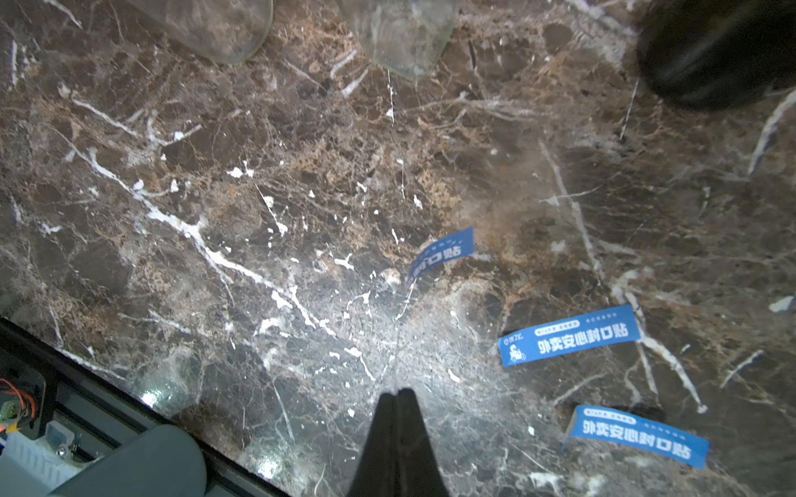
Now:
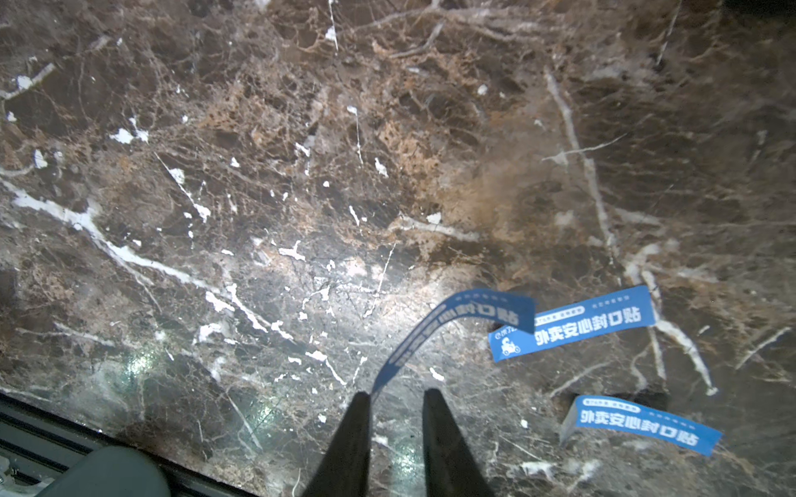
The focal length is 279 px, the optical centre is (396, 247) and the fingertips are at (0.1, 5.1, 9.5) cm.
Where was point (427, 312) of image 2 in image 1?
[447, 318]
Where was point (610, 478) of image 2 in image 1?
out of view
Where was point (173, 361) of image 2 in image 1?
[234, 349]
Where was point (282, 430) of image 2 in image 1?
[315, 422]
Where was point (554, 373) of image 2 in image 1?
[556, 381]
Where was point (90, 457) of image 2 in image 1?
[143, 434]
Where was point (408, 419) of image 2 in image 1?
[427, 419]
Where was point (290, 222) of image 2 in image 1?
[346, 239]
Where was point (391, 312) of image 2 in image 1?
[418, 316]
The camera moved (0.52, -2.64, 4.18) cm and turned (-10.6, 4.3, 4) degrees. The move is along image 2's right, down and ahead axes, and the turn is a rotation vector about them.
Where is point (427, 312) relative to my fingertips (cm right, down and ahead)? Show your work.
Same point in image 1: (447, 318)
Lens distortion: small
Corrected for the turn = (447, 318) rotated by (10.6, -4.3, -4) degrees = (427, 262)
Parallax in y = 262 − 312 = -50 px
Pixels from centre = 262 − 247 = 15 px
Depth = (focal length × move down − pixels from centre × move ahead) ÷ parallax = (279 × (-2.64) − 15 × 4.18) ÷ (-50) = (-736.56 − 62.7) ÷ (-50) = -799.26 ÷ (-50) = 16.0 cm
Right of the camera ≈ 1.8 cm
Down from the camera ≈ 3.5 cm
Offset = (right, down, depth) − fingertips = (1.8, 3.5, 16.0) − (0.1, 5.1, 9.5) = (1.7, -1.6, 6.5) cm
Between the fingers? no
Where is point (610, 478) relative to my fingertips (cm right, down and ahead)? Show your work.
Same point in image 1: out of view, so can't triangulate
Depth by eye ≈ 16.3 cm
Right of the camera ≈ 12.5 cm
Down from the camera ≈ 12.7 cm
Offset = (right, down, depth) − fingertips = (12.5, 12.7, 16.3) − (0.1, 5.1, 9.5) = (12.4, 7.6, 6.8) cm
Between the fingers? no
